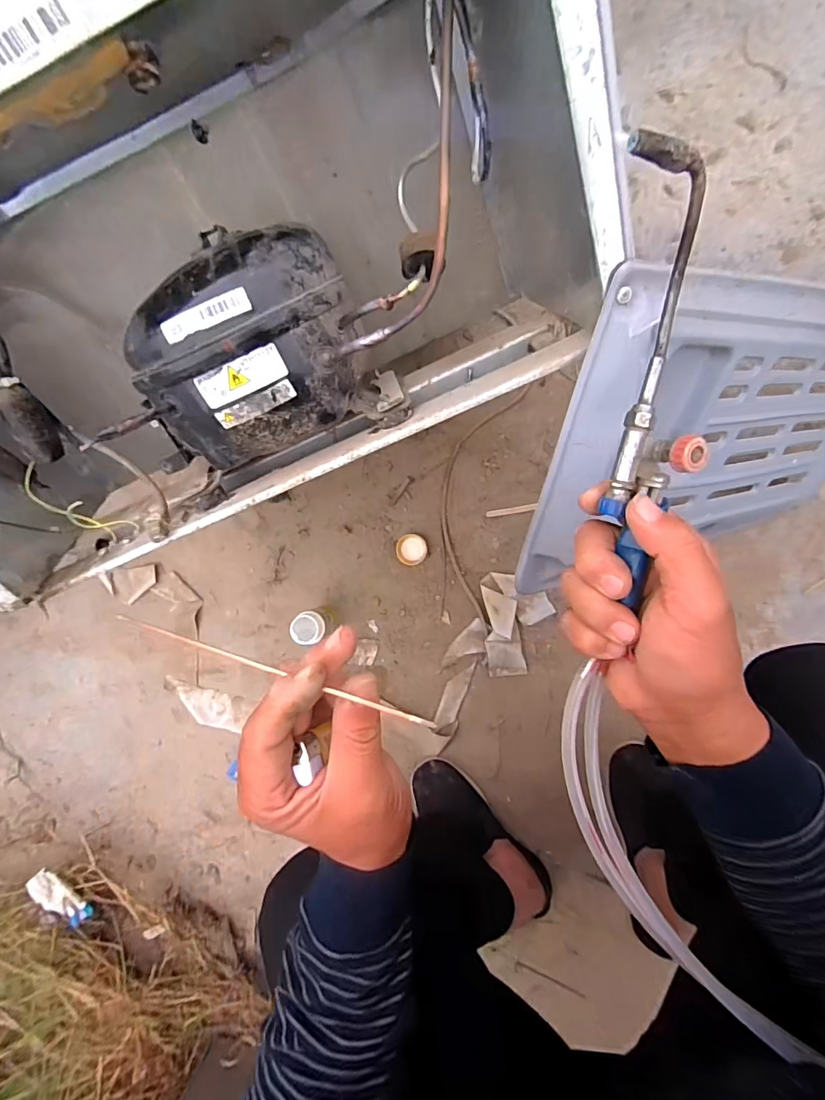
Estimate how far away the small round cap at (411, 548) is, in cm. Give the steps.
Edges: (411, 533), (411, 567)
Actual span ≈ 5.4 cm
Apparent span = 567 - 533 = 34 px
Focal length ≈ 490 px
Depth = focal length * actual span / apparent span = 490 * 5.4 / 34 = 77.8 cm
